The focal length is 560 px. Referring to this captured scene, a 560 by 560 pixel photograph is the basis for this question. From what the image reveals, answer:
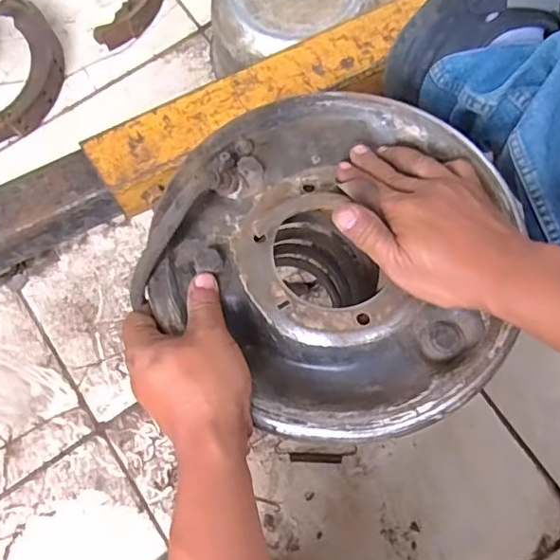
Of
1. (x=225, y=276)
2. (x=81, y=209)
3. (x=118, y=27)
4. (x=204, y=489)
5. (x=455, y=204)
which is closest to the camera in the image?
(x=204, y=489)

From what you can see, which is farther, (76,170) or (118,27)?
(118,27)

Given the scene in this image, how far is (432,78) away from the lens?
1.730 ft

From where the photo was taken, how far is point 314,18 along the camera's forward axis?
0.656 meters

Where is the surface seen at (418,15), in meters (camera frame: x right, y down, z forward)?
(0.128, -0.245, 0.524)

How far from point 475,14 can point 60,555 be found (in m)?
0.717

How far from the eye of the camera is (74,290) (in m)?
0.713

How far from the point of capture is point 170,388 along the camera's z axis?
33.7 centimetres

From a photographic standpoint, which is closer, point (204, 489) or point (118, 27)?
point (204, 489)

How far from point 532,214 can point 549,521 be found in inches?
15.00

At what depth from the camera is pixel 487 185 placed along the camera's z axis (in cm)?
41.3

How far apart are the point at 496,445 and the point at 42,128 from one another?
717 mm

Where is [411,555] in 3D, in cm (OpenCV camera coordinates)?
(14.8, 30.9, 62.0)

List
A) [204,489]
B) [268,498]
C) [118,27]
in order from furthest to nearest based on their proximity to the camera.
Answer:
[118,27] > [268,498] > [204,489]

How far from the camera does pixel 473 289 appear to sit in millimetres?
342

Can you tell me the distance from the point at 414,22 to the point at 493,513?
53.0 centimetres

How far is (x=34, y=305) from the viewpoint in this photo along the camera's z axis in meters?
0.707

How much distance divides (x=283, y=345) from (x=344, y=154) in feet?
0.532

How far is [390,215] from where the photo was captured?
378mm

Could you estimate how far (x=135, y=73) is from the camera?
782 millimetres

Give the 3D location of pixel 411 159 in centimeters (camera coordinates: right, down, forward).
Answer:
(9.7, -8.8, 41.2)

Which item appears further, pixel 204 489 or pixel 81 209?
pixel 81 209

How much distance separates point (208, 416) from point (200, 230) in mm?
156
